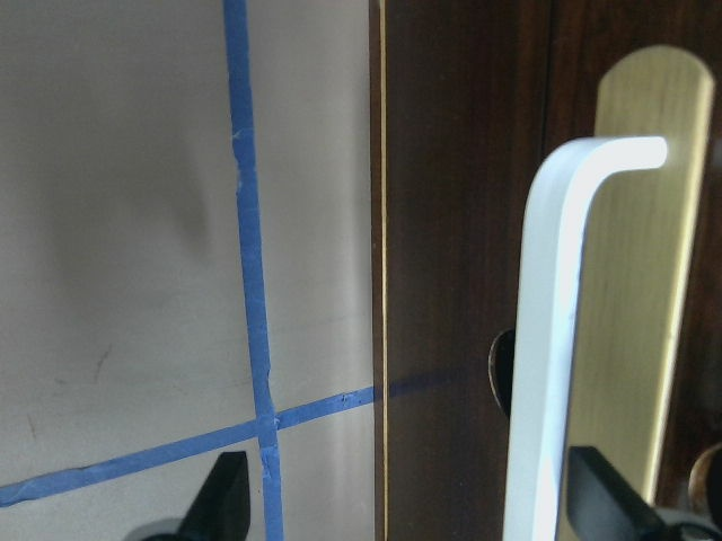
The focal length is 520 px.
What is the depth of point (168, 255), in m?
0.233
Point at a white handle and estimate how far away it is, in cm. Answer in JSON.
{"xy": [570, 175], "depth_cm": 11.6}
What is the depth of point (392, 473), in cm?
29.2
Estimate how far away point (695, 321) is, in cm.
12.4
